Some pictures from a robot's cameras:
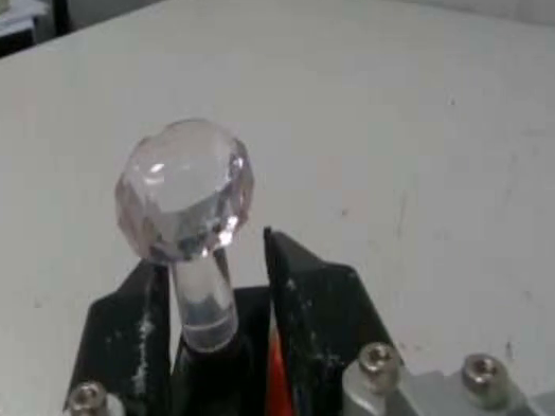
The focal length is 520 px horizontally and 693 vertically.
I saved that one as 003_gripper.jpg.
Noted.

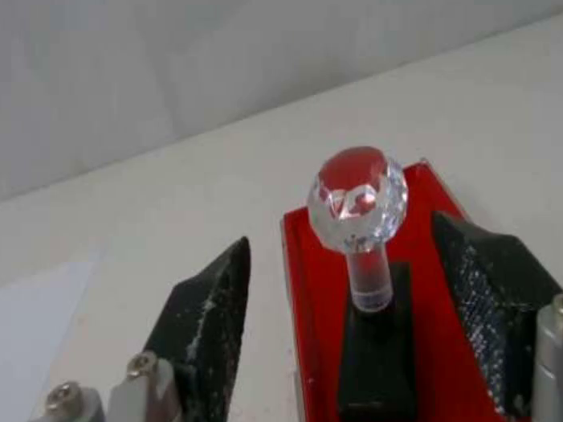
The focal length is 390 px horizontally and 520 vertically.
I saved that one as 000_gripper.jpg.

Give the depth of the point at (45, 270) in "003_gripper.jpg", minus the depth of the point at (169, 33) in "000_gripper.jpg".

-146 mm

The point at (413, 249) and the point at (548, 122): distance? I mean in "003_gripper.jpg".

112 mm

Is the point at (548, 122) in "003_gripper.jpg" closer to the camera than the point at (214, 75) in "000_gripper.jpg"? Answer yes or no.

yes

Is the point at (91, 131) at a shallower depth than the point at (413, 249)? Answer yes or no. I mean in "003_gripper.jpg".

no

